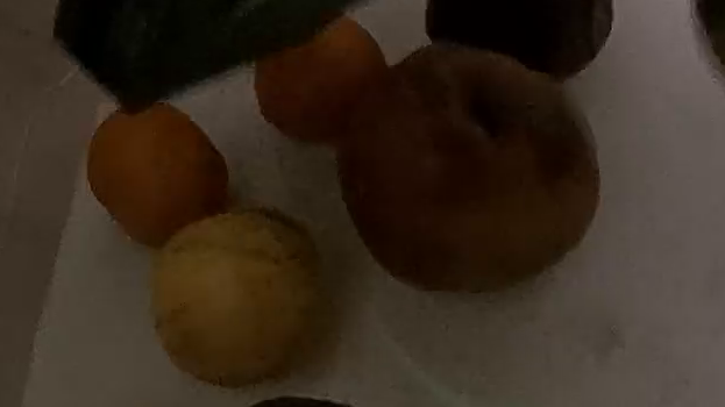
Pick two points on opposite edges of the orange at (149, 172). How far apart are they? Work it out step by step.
Physical size ≈ 3.4 cm
Opposite edges: (97, 200), (210, 140)
Size in the image = √((210 − 97)² + (200 − 140)²) = 128 px
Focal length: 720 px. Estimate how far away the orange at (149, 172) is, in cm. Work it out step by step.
Depth = focal length × physical size / size in the image = 720 × 3.4 / 128 = 19.1 cm
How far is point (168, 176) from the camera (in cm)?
17.7
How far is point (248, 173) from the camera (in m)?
0.212
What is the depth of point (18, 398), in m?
0.197
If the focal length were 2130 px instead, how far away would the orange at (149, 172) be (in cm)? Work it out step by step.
Depth = focal length × physical size / size in the image = 2130 × 3.4 / 128 = 56.6 cm
